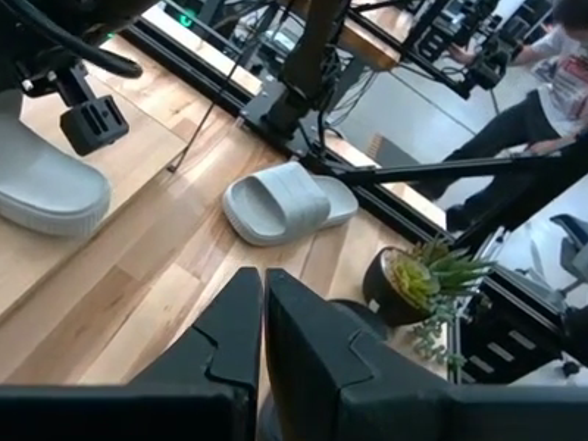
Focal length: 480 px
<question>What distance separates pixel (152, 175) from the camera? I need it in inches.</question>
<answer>~19.7 inches</answer>
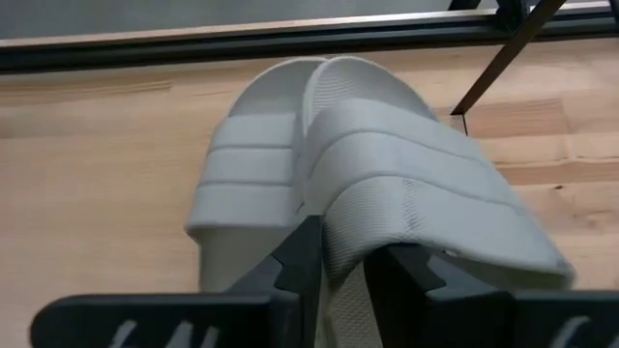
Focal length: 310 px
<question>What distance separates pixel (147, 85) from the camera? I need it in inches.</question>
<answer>~11.7 inches</answer>
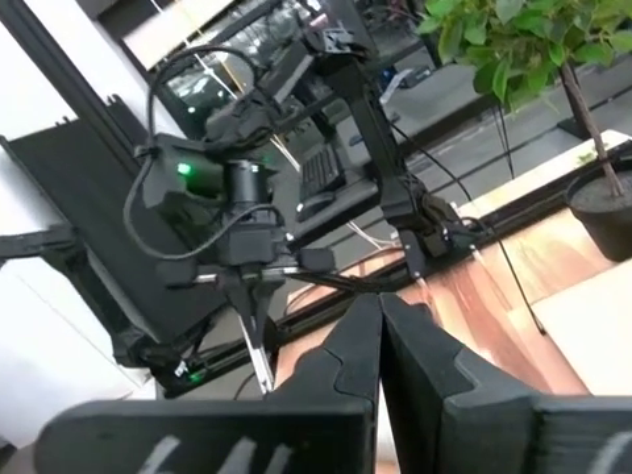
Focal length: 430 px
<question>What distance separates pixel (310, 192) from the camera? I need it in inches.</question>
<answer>~51.3 inches</answer>
